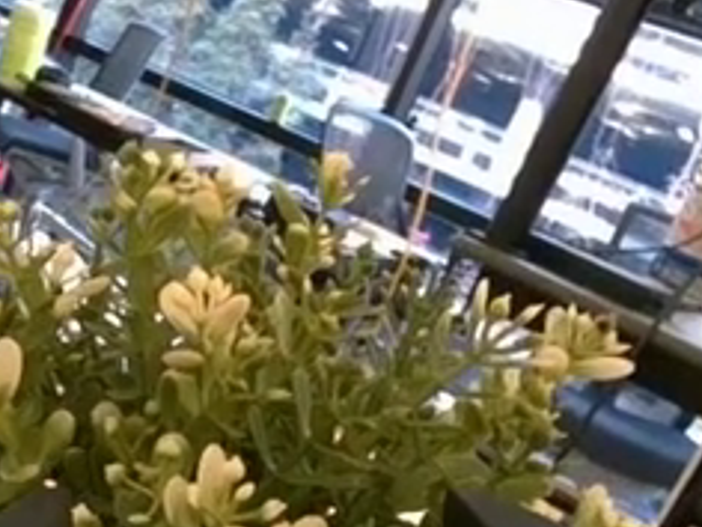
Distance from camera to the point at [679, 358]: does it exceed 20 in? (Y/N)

Y.

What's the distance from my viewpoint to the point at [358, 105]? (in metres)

3.907 m.

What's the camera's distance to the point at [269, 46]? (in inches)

161.1 in.

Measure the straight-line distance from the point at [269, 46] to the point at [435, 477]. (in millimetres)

4067 mm.

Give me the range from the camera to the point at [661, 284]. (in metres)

1.406 m.

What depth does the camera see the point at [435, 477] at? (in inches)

5.9 in.

